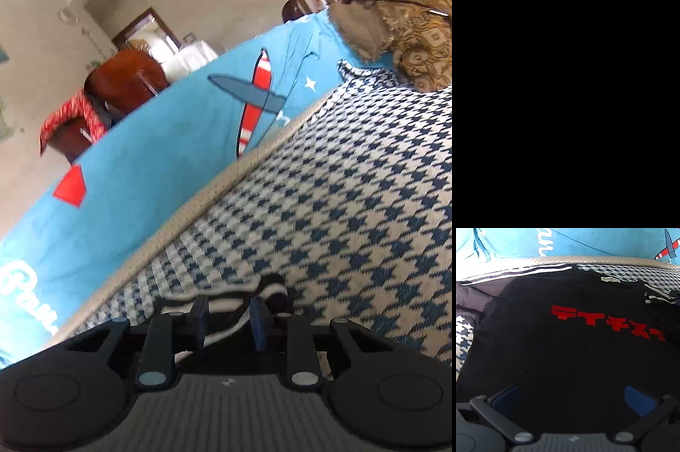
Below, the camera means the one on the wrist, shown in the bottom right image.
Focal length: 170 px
In this photo, of point x=569, y=292 and point x=635, y=266, the one closer to the camera is point x=569, y=292.
In camera coordinates, point x=548, y=253 has a depth of 0.391 m.
The estimated depth of point x=620, y=314 from the camera is 0.292 m.
Measured from the camera, point x=604, y=316 is 0.284 m away.
The distance between the lens and point x=508, y=442 is 0.057 m.
